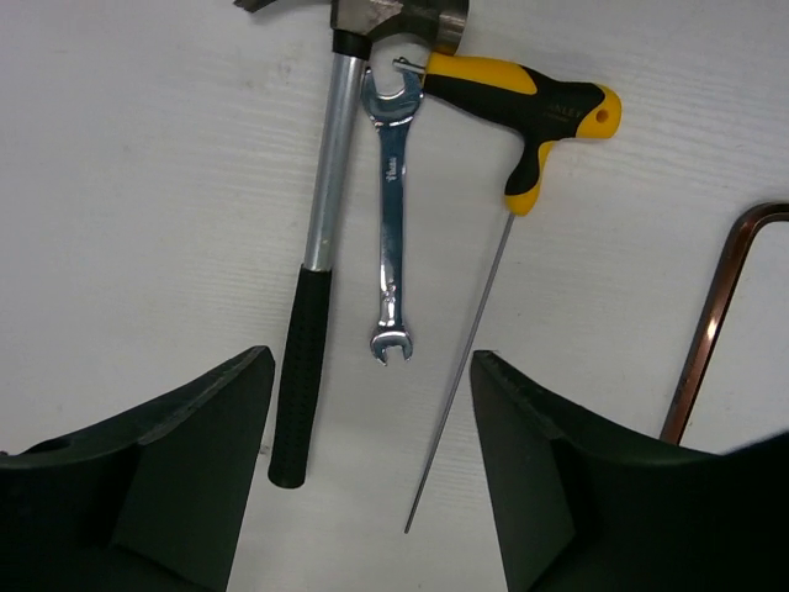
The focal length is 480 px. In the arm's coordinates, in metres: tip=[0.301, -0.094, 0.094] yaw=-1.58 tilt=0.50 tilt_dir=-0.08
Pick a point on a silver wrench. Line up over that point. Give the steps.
Silver wrench: pixel (392, 234)
Spot straight below the gripper: (371, 277)
Gap right in the picture ~ 0.010 m
Gap up in the picture ~ 0.021 m
Picture right, in the arm's axes = (cos(yaw), sin(yaw)) = (cos(-1.58), sin(-1.58)) = (-0.009, -1.000)
Picture up, in the arm's axes = (-sin(yaw), cos(yaw)) = (1.000, -0.009)
Move = gap right * picture right + gap up * picture up = 0.010 * (-0.009, -1.000) + 0.021 * (1.000, -0.009) = (0.021, -0.010) m
Target = tip + move = (0.301, -0.094) + (0.021, -0.010) = (0.322, -0.104) m
Length of the move = sqrt(0.021**2 + (-0.010)**2) = 0.023 m
Lined up already (within 0.02 m)? 0.023 >= 0.02, so no
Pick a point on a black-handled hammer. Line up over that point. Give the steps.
Black-handled hammer: pixel (306, 358)
Spot straight below the gripper: (371, 277)
Gap right in the picture ~ -0.031 m
Gap up in the picture ~ -0.036 m
Picture right, in the arm's axes = (cos(yaw), sin(yaw)) = (cos(-1.58), sin(-1.58)) = (-0.009, -1.000)
Picture up, in the arm's axes = (-sin(yaw), cos(yaw)) = (1.000, -0.009)
Move = gap right * picture right + gap up * picture up = -0.031 * (-0.009, -1.000) + (-0.036) * (1.000, -0.009) = (-0.036, 0.031) m
Target = tip + move = (0.301, -0.094) + (-0.036, 0.031) = (0.265, -0.063) m
Length of the move = sqrt((-0.036)**2 + 0.031**2) = 0.048 m
Lined up already (within 0.02 m)? 0.048 >= 0.02, so no
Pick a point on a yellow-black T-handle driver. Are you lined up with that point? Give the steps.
Yellow-black T-handle driver: pixel (530, 111)
Spot straight below the gripper: (371, 277)
Gap right in the picture ~ 0.061 m
Gap up in the picture ~ 0.072 m
Picture right, in the arm's axes = (cos(yaw), sin(yaw)) = (cos(-1.58), sin(-1.58)) = (-0.009, -1.000)
Picture up, in the arm's axes = (-sin(yaw), cos(yaw)) = (1.000, -0.009)
Move = gap right * picture right + gap up * picture up = 0.061 * (-0.009, -1.000) + 0.072 * (1.000, -0.009) = (0.071, -0.062) m
Target = tip + move = (0.301, -0.094) + (0.071, -0.062) = (0.372, -0.156) m
Length of the move = sqrt(0.071**2 + (-0.062)**2) = 0.094 m
Lined up (within 0.02 m)? 0.094 >= 0.02, so no
